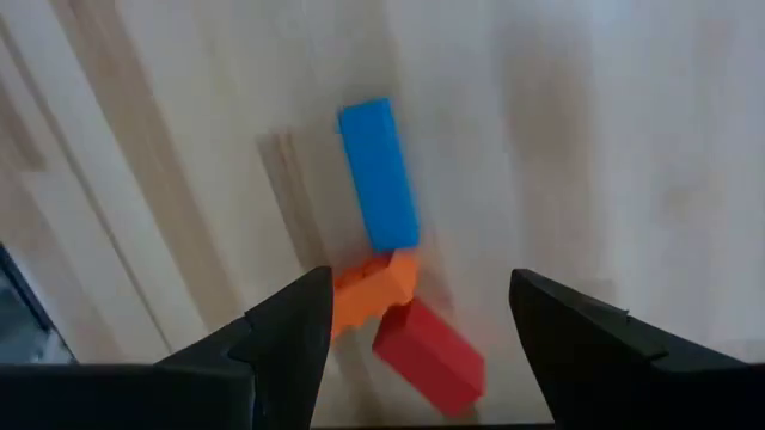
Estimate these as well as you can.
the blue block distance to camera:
17.8 centimetres.
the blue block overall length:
7.4 centimetres.
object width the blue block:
2.5 centimetres.
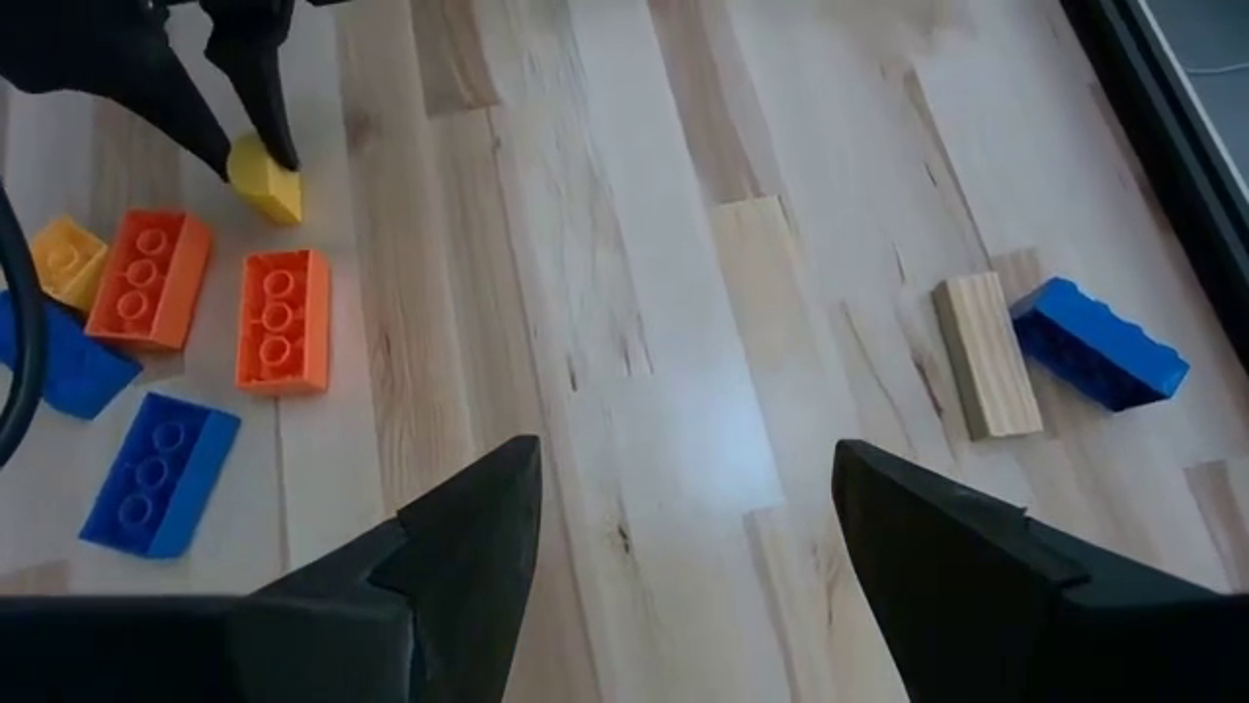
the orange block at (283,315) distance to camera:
28.9 centimetres.
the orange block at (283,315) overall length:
6.6 centimetres.
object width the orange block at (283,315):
3.7 centimetres.
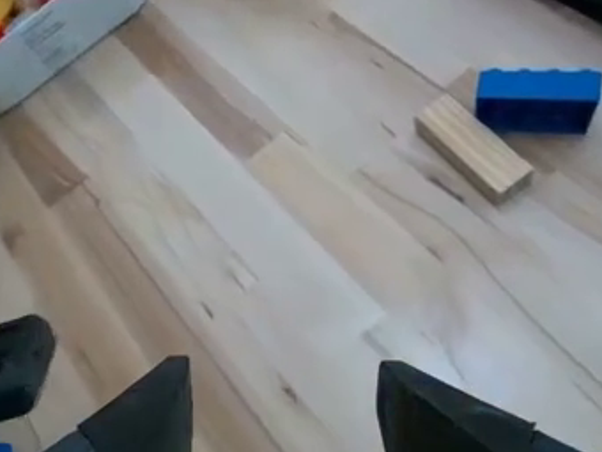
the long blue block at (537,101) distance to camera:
32.2 centimetres.
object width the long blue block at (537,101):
3.5 centimetres.
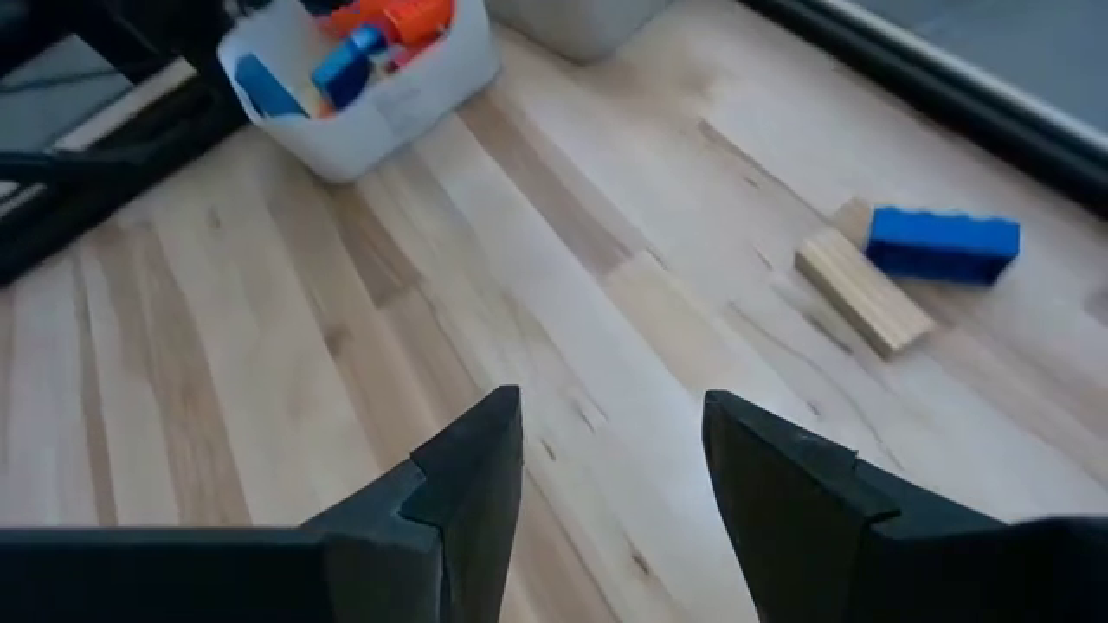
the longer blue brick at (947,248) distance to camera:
27.5 centimetres.
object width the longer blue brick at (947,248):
3.4 centimetres.
